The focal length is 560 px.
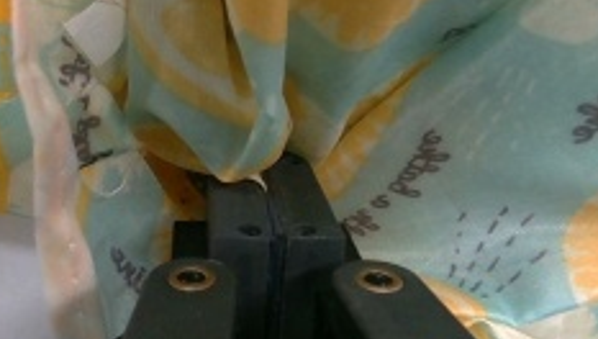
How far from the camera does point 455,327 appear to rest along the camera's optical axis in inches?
2.66

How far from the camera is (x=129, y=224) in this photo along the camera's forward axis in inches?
3.46

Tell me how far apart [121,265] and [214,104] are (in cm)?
3.0

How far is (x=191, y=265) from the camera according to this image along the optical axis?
7.3cm

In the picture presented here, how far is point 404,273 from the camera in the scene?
7.8 centimetres

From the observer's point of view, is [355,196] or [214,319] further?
[355,196]

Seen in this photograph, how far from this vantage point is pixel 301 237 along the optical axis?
7.8 centimetres

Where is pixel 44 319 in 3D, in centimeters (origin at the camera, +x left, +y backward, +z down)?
(4.0, -8.2, 2.4)

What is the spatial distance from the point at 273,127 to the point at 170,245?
0.03m

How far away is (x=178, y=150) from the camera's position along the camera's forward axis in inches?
3.51

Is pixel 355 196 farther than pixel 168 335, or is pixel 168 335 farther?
pixel 355 196

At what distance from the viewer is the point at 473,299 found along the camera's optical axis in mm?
104

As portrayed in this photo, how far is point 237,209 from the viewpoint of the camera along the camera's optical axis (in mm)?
84

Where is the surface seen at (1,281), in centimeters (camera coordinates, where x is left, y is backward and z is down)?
(5.2, -9.0, 1.9)

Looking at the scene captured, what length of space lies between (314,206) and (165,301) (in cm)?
2.9

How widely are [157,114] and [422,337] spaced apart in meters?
0.05

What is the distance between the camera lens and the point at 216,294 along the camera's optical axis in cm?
6.8

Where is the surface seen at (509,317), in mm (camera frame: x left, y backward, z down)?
(-36, -103, 26)

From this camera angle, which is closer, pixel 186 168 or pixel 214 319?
pixel 214 319
